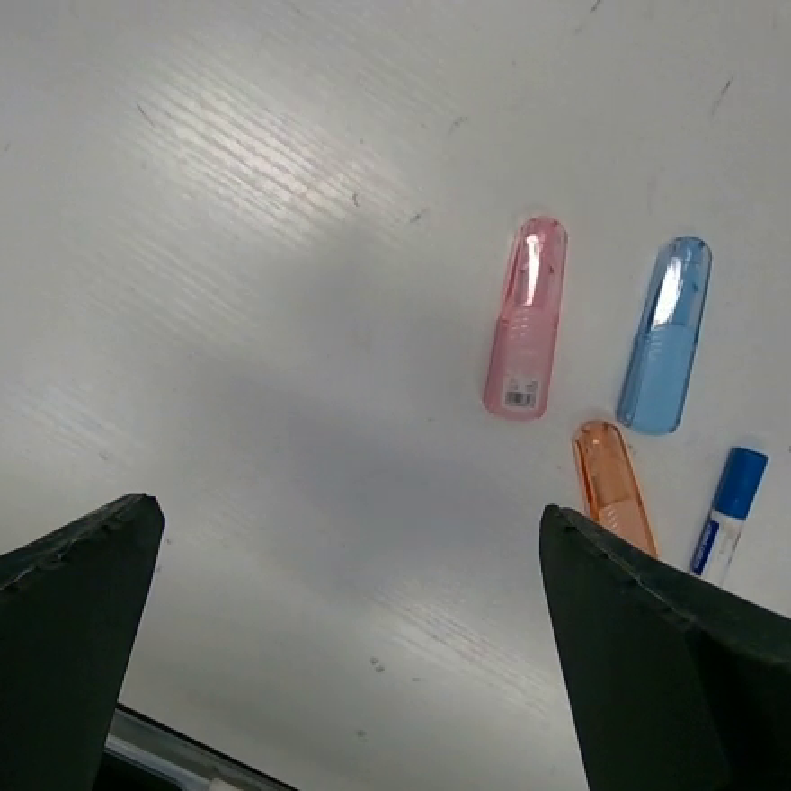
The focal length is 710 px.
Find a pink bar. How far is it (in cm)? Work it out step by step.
Position in the image: (515, 394)
Edge pixels: (512, 417), (548, 217)
Apparent size = √((548 - 512)² + (417 - 217)²) = 203 px
Physical size ≈ 8.4 cm
Distance = focal length · physical size / apparent size = 710 · 8.4 / 203 = 29.4 cm
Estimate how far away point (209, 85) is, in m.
0.277
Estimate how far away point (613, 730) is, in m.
0.103
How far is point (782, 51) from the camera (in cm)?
28.5
